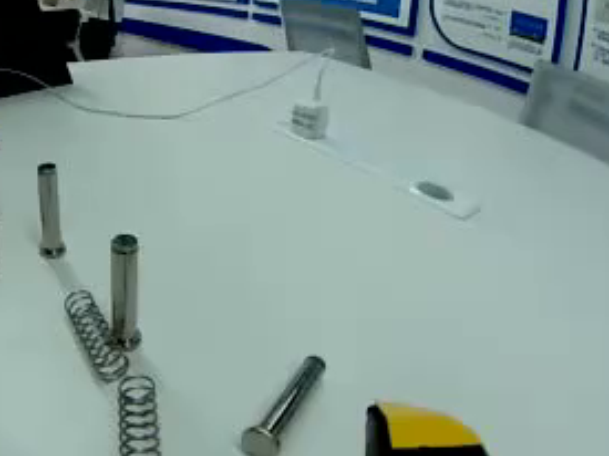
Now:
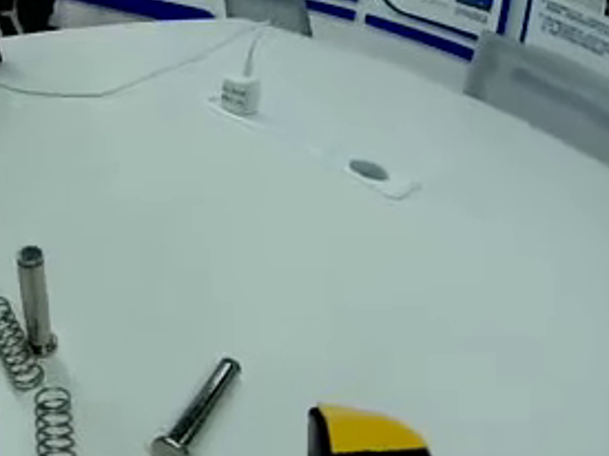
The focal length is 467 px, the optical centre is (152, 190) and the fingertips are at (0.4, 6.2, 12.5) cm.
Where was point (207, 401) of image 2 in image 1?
[296, 395]
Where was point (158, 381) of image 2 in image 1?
[242, 377]
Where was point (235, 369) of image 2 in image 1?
[320, 366]
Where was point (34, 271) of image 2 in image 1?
[128, 259]
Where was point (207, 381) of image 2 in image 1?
[294, 377]
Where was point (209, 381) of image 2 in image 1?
[296, 377]
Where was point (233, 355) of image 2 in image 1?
[317, 354]
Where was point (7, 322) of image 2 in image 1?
[91, 315]
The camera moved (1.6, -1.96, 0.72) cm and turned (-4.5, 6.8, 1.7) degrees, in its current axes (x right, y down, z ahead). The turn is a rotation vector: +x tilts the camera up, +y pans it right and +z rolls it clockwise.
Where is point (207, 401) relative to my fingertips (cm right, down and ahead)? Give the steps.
Match in image 1: (296, 395)
Lens distortion: large, but it has little effect on this depth
Corrected for the turn = (296, 395) rotated by (4.5, -6.8, -1.7) degrees = (239, 344)
Parallax in y = 344 - 401 = -57 px
Pixels from centre = 344 - 190 = 154 px
Depth = (focal length × move down - pixels from centre × move ahead) / parallax = (467 × (-1.96) - 154 × 0.72) / (-57) = (-915.32 - 110.88) / (-57) = -1026.2 / (-57) = 18.0 cm
Right of the camera ≈ 2.3 cm
Down from the camera ≈ 8.8 cm
From the fingertips = (right, down, depth) - fingertips = (2.3, 8.8, 18.0) - (0.4, 6.2, 12.5) = (1.9, 2.6, 5.5) cm
Between the fingers? no
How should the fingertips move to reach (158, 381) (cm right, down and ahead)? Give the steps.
Match in image 1: (242, 377)
Lens distortion: large, but it has little effect on this depth
Corrected for the turn = (242, 377) rotated by (4.5, -6.8, -1.7) degrees = (189, 331)
Parallax in y = 331 - 381 = -50 px
Pixels from centre = 331 - 190 = 141 px
Depth = (focal length × move down - pixels from centre × move ahead) / parallax = (467 × (-1.96) - 141 × 0.72) / (-50) = (-915.32 - 101.52) / (-50) = -1016.84 / (-50) = 20.3 cm
Right of the camera ≈ 0.3 cm
Down from the camera ≈ 8.9 cm
From the fingertips = (right, down, depth) - fingertips = (0.3, 8.9, 20.3) - (0.4, 6.2, 12.5) = (-0.1, 2.7, 7.8) cm
Between the fingers? no
